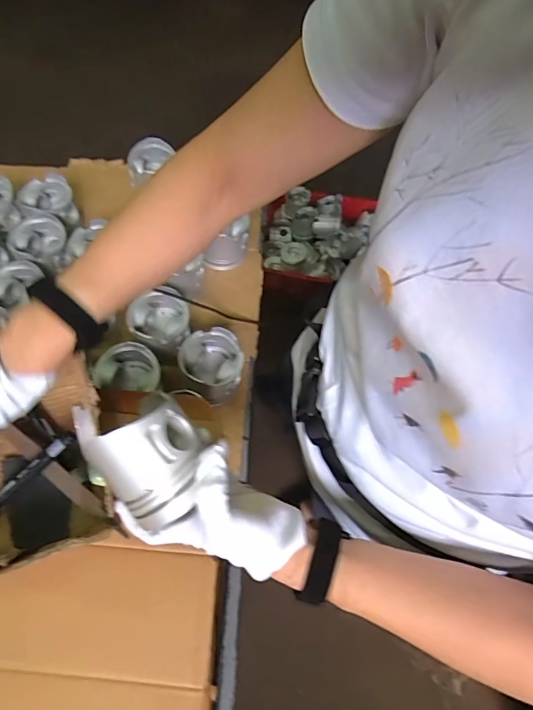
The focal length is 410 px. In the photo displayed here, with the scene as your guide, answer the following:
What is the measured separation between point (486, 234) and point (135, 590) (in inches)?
17.30

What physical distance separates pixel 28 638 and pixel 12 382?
0.915 ft

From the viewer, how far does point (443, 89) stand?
0.725 feet

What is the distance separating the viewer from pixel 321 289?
4.307 feet

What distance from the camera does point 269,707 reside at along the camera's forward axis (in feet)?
3.290

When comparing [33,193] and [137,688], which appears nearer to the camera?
[137,688]

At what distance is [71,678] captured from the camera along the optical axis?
37.8cm

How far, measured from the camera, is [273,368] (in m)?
1.169

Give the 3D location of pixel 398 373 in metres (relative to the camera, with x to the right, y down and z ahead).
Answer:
(0.084, 0.012, 0.288)

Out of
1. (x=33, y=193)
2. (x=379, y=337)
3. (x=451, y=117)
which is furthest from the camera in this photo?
(x=33, y=193)

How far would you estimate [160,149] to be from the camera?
792mm

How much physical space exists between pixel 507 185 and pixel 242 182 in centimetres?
20.6

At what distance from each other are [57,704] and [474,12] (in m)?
0.592

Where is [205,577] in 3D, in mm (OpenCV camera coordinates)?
(-69, 239, 434)

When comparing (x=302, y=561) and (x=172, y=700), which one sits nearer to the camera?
(x=302, y=561)

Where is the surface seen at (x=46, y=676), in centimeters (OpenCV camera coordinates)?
(-21.8, 31.7, 37.4)

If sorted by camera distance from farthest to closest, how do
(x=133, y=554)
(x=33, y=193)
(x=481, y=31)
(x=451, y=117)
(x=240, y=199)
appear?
(x=33, y=193) > (x=133, y=554) > (x=240, y=199) > (x=451, y=117) > (x=481, y=31)

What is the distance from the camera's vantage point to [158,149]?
79.2 cm

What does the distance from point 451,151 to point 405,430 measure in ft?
0.534

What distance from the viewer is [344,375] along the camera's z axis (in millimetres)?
390

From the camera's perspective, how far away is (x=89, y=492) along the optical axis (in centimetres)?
39.7

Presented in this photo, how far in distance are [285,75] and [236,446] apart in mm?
478
